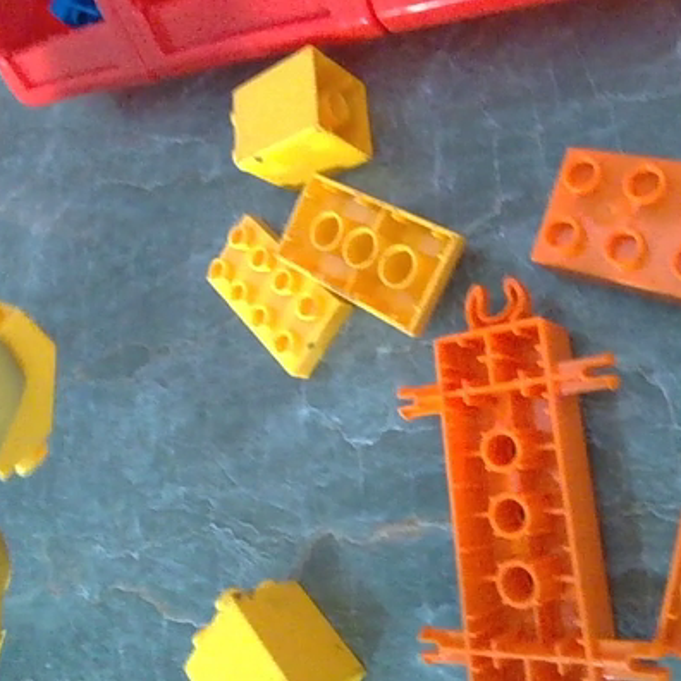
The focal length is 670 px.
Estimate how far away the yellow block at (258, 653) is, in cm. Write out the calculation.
Actual size: about 5.1 cm
Edge pixels: (191, 653), (353, 653)
Size in the image = 353 - 191 = 162 px
Distance = focal length * actual size / size in the image = 670 * 5.1 / 162 = 21.1 cm
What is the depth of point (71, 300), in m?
0.35
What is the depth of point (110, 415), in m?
0.31
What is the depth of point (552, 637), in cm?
16.2
